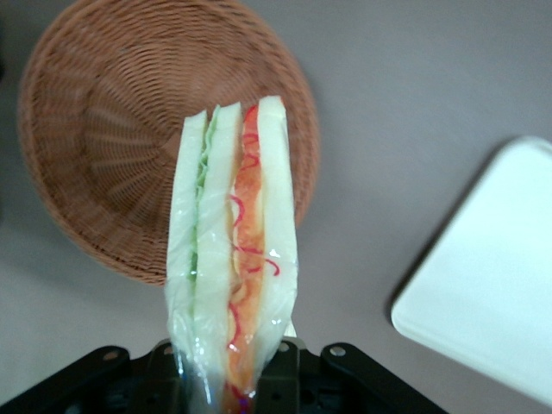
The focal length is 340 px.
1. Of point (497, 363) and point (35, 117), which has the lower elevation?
Point (497, 363).
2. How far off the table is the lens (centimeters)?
37.4 centimetres.
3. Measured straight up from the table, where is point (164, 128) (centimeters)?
1.6 centimetres.
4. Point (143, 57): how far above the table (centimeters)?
1.6 centimetres.
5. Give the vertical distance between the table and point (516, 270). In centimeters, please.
0.0 centimetres.
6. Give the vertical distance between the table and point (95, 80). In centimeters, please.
1.5 centimetres.
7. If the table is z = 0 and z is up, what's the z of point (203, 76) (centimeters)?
1.7 centimetres.
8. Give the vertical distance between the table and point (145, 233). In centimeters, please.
1.8 centimetres.
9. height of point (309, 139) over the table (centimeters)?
5.5 centimetres.
